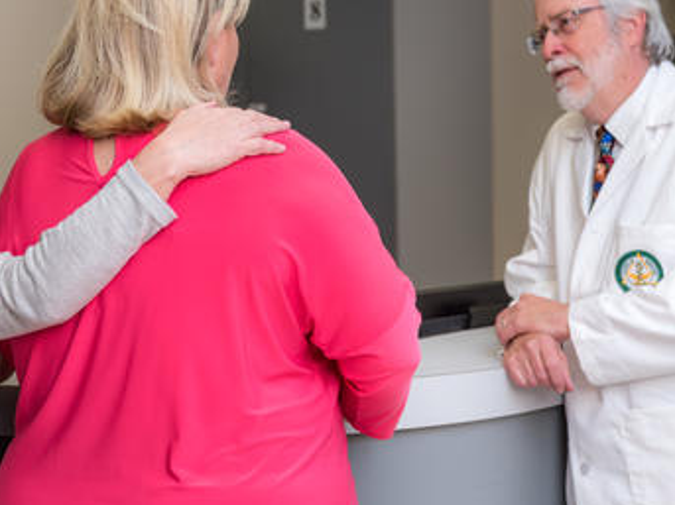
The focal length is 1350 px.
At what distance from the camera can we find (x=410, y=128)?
4941 mm

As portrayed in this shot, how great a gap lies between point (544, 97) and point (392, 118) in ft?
2.37

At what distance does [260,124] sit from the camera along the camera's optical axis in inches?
57.7

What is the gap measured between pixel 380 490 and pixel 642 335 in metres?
0.47

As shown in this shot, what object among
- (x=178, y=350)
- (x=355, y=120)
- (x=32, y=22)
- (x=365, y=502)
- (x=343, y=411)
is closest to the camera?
(x=178, y=350)

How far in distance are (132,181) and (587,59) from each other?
3.80 ft

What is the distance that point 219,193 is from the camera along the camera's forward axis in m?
1.47

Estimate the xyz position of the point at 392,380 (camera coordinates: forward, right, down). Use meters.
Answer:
(1.61, 0.07, 0.15)

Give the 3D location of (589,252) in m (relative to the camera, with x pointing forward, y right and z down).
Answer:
(2.32, 0.43, 0.00)

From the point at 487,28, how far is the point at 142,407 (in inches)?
162

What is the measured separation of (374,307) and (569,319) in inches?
28.0

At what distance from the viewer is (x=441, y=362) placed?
220 cm

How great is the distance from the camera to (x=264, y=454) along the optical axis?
1516 millimetres

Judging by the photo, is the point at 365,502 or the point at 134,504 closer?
the point at 134,504

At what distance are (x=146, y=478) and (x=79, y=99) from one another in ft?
1.42

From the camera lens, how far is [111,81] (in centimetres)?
151

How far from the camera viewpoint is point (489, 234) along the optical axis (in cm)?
540

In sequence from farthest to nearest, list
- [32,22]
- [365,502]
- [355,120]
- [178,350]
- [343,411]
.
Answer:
[355,120] → [32,22] → [365,502] → [343,411] → [178,350]

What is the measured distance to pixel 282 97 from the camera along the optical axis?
5178 mm

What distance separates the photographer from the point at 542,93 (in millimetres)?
5251

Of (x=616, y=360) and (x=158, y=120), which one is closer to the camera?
(x=158, y=120)

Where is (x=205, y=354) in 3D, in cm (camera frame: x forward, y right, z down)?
(146, -14, 11)
